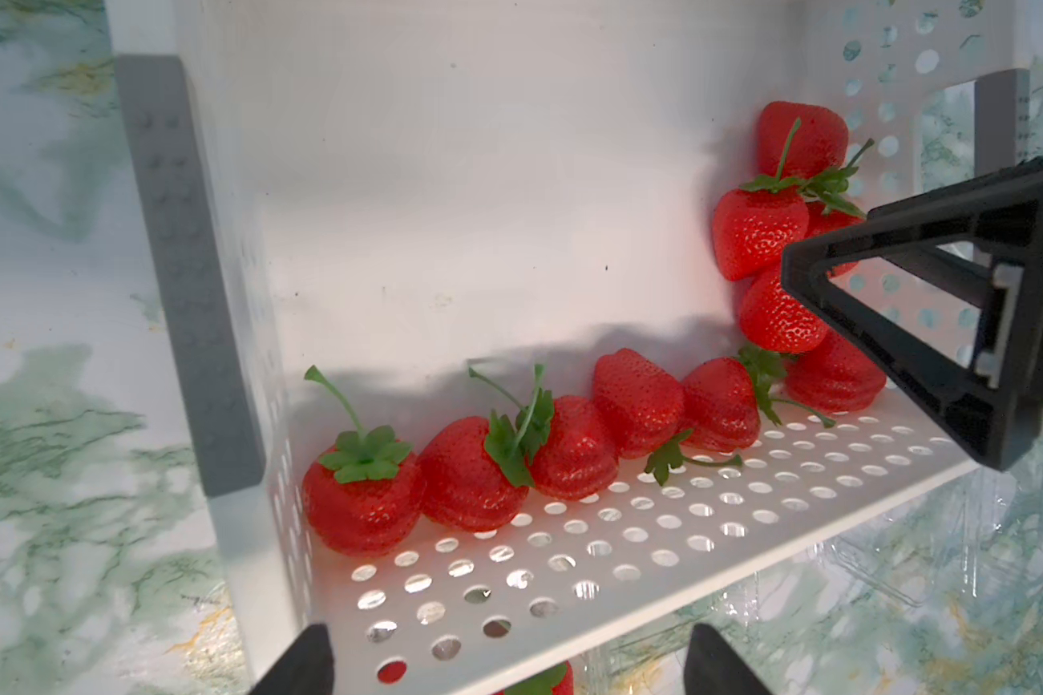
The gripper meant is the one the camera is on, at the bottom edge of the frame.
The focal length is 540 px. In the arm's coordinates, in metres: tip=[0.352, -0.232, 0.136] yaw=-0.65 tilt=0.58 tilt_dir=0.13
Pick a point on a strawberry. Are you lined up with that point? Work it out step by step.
Strawberry: at (363, 483)
Going straight down, the gripper lands at: (383, 501)
Gap right in the image ≈ -0.006 m
Gap up in the image ≈ 0.004 m
Image right, in the arm's axes = (cos(yaw), sin(yaw)) = (cos(-0.65), sin(-0.65)) = (0.796, -0.605)
Image up, in the arm's axes = (-sin(yaw), cos(yaw)) = (0.605, 0.796)
Move = gap right × image right + gap up × image up = -0.006 × (0.796, -0.605) + 0.004 × (0.605, 0.796) = (-0.002, 0.007) m
Target = tip + move = (0.352, -0.232) + (-0.002, 0.007) = (0.350, -0.225) m
Length of the move = √((-0.002)² + 0.007²) = 0.007 m
Lined up (within 0.02 m)? 0.007 < 0.02, so yes
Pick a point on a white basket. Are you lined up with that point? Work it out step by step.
White basket: at (475, 115)
Going straight down, the gripper lands at: (383, 501)
Gap right in the image ≈ 0.044 m
Gap up in the image ≈ 0.127 m
Image right, in the arm's axes = (cos(yaw), sin(yaw)) = (cos(-0.65), sin(-0.65)) = (0.796, -0.605)
Image up, in the arm's axes = (-sin(yaw), cos(yaw)) = (0.605, 0.796)
Move = gap right × image right + gap up × image up = 0.044 × (0.796, -0.605) + 0.127 × (0.605, 0.796) = (0.112, 0.074) m
Target = tip + move = (0.352, -0.232) + (0.112, 0.074) = (0.464, -0.158) m
Length of the move = √(0.112² + 0.074²) = 0.134 m
Lined up (within 0.02 m)? 0.134 ≥ 0.02, so no
